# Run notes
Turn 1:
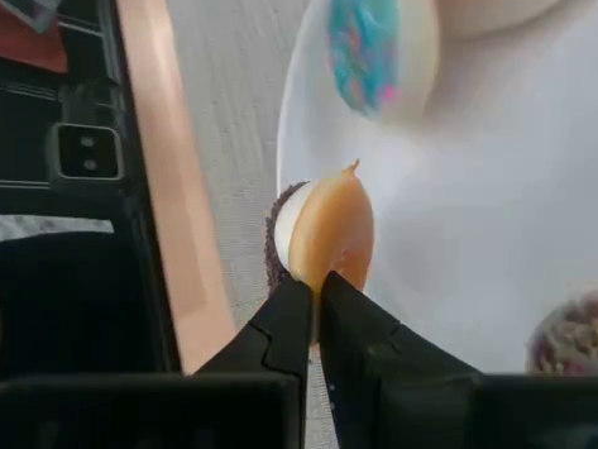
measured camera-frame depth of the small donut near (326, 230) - 10.1 cm
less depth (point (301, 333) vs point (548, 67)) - Point (301, 333)
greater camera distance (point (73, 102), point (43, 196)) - Point (43, 196)
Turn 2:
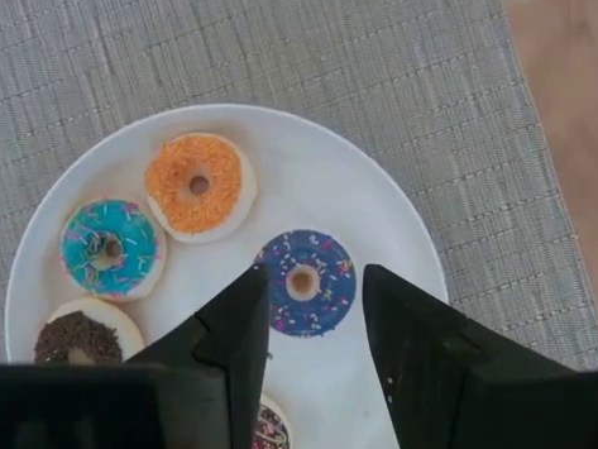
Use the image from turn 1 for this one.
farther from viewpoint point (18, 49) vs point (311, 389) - Point (18, 49)
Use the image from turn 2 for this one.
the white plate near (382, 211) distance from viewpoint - 17.8 cm
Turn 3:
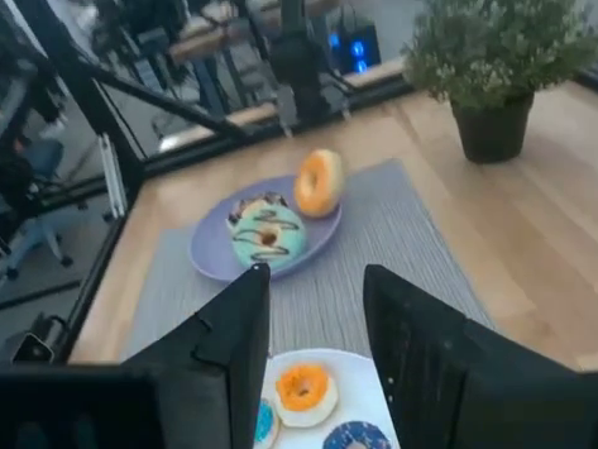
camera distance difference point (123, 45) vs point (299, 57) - 118.6 cm
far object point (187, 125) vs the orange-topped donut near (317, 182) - Point (187, 125)
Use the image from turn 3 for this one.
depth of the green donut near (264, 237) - 45.7 cm
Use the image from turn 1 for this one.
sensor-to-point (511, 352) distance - 11.1 cm
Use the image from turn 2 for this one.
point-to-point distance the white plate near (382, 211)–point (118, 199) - 11.5 cm
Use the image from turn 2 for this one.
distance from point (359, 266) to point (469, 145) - 7.9 cm
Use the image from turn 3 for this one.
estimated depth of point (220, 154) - 76.5 cm
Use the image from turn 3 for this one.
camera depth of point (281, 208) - 47.7 cm
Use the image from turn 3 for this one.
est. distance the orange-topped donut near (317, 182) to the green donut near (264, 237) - 9.7 cm
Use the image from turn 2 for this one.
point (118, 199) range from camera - 17.7 cm
